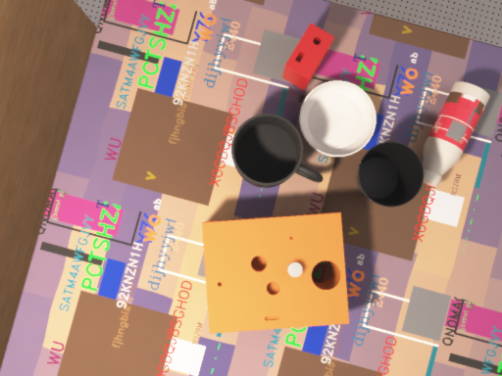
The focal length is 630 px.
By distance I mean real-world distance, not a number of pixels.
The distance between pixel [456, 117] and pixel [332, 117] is 16.1 centimeters.
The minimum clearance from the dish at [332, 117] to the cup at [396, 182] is 1.3 centimeters.
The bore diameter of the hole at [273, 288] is 1.7 centimeters.
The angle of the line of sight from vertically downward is 2 degrees.
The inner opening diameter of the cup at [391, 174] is 7.9 centimeters.
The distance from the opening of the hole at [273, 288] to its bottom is 1.3 centimeters.
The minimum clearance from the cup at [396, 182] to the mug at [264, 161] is 4.3 centimeters.
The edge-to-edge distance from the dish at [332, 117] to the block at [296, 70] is 0.9 centimeters.
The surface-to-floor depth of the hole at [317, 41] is 1.3 centimeters.
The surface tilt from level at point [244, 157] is 0 degrees.
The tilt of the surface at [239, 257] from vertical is 90 degrees.
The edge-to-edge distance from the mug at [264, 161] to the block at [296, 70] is 5.8 centimeters.
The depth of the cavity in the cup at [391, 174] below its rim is 8.4 centimeters.
